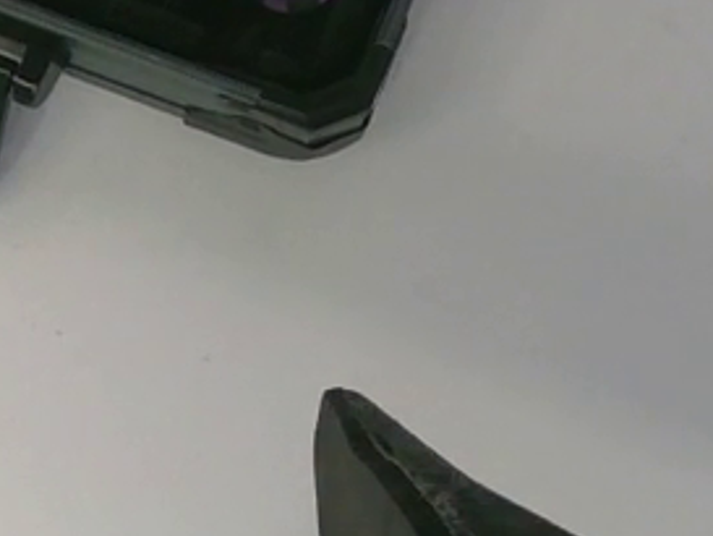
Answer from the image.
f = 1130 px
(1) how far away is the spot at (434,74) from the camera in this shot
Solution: around 13.7 inches
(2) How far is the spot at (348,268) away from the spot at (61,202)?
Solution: around 3.5 inches
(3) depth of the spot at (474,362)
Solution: around 13.2 inches
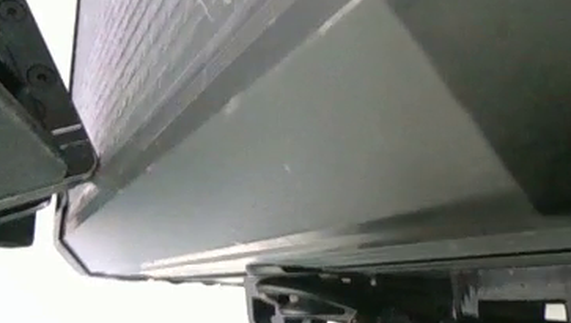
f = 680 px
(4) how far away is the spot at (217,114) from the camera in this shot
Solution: around 2.9 inches
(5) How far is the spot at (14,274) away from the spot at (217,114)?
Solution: around 27.2 inches
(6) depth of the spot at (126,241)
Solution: around 6.6 inches
